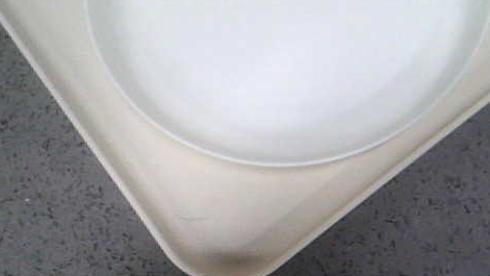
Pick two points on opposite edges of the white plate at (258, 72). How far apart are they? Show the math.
True size ≈ 15.8 cm
Edges: (110, 73), (460, 73)
Apparent size = 460 − 110 = 350 px
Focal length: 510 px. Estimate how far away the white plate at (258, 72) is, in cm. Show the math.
Distance from the camera = focal length × true size / apparent size = 510 × 15.8 / 350 = 23.0 cm
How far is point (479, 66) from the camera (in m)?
0.24
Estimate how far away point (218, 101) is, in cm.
24.2
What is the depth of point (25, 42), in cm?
25.6
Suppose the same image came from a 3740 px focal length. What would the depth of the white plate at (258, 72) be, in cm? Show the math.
Distance from the camera = focal length × true size / apparent size = 3740 × 15.8 / 350 = 168.8 cm
